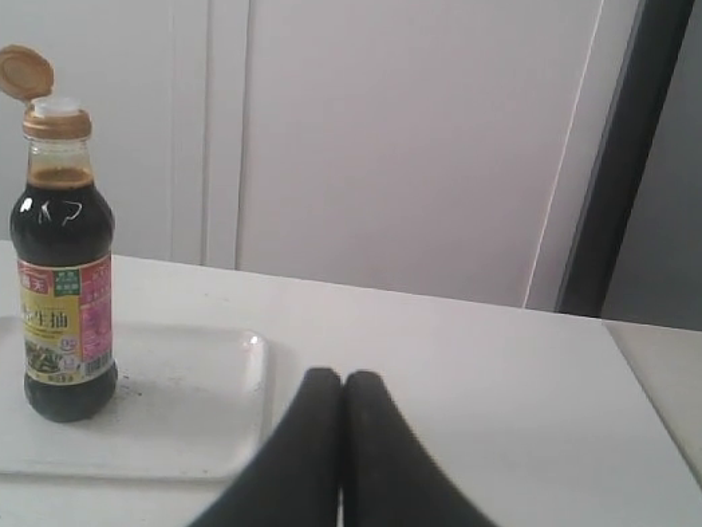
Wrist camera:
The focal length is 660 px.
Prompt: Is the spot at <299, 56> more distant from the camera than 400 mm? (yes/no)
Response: Yes

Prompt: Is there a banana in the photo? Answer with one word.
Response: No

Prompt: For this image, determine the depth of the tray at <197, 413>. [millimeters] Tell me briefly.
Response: Depth: 526 mm.

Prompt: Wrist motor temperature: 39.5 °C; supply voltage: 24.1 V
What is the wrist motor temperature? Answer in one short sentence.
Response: The wrist motor temperature is 39.5 °C.

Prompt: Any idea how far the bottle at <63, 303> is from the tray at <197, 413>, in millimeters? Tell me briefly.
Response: About 138 mm, straight-line.

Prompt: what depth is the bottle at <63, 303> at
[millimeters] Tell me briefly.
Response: Depth: 456 mm.

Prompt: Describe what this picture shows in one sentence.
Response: A bottle of dark liquid with its cap flipped open stands on a white tray on a white table, with the black fingers of a gripper at the bottom of the view.

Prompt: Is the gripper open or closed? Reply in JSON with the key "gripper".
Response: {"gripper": "closed"}

